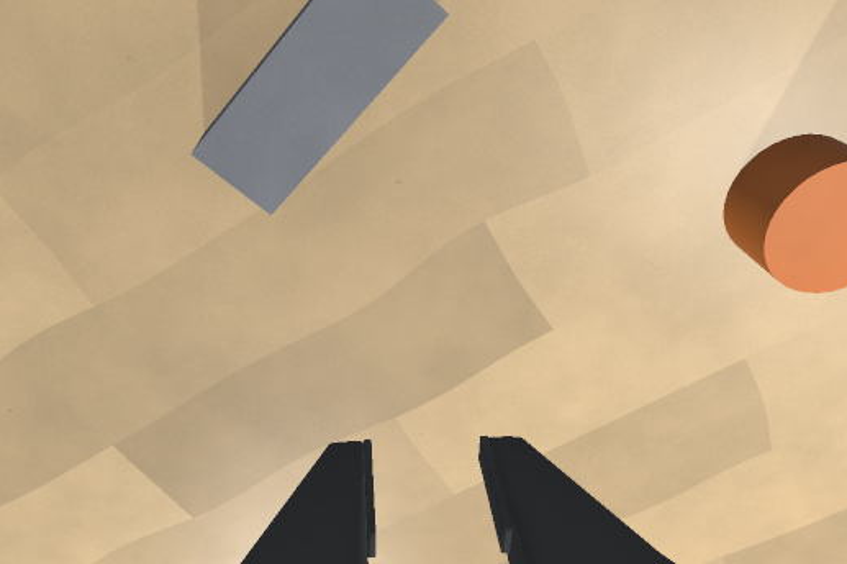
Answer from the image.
Input: In its own camera frame, must the tool tip rise or drop to point straight at the block at [317, 82]?
Output: up
Input: In its own camera frame, must the tool tip rise or drop to point straight at pixel [259, 77]?
Output: up
Input: How far are the pincers' tips from the cylinder at [811, 212]?
Output: about 159 mm
Input: Please report the distance between the lens and the block at [317, 82].
Output: about 177 mm
Input: Which side of the fingers is the block at [317, 82] on, and how far over?
Output: left by 19 mm
